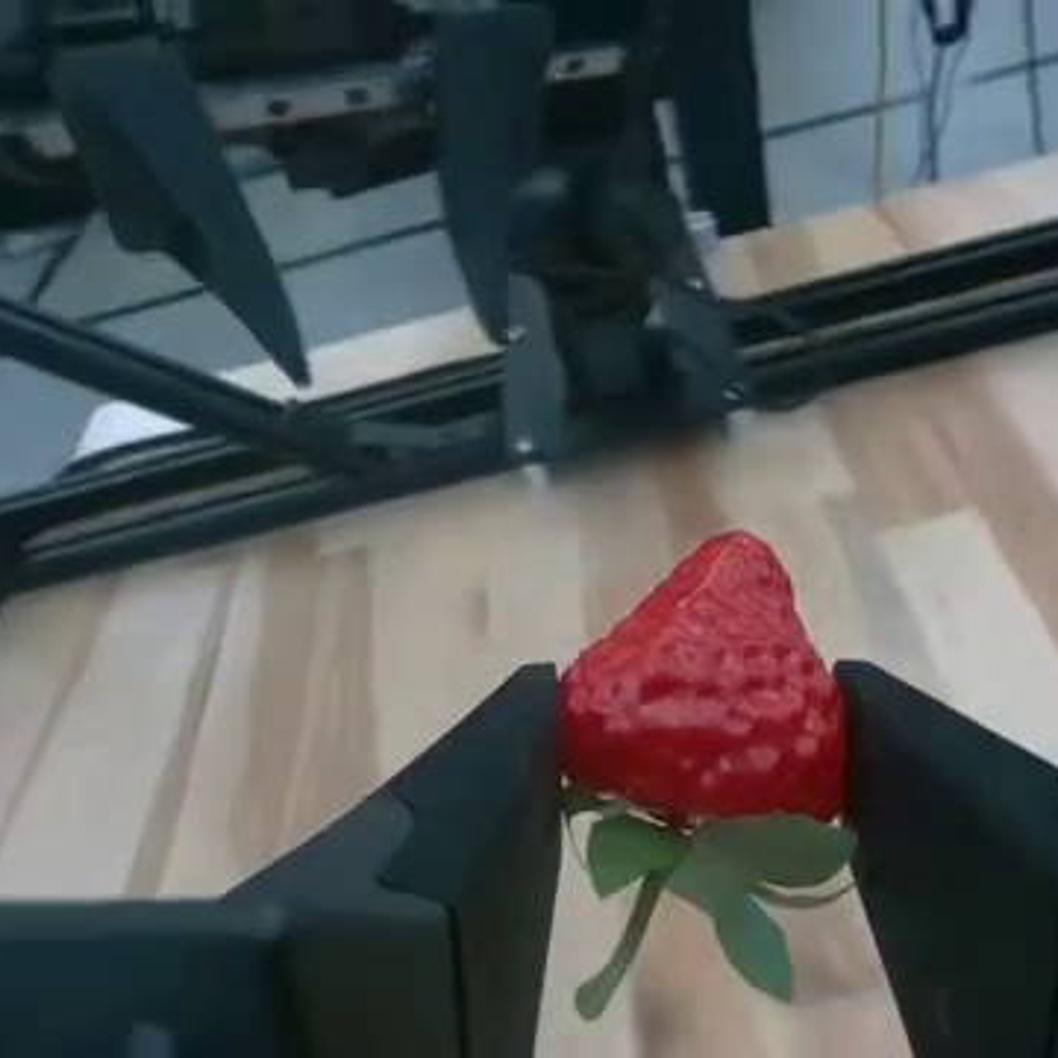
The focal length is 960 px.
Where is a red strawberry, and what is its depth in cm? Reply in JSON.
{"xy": [703, 709], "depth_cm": 9.0}
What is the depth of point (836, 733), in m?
0.094
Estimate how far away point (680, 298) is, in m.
0.479
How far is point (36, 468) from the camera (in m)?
0.575
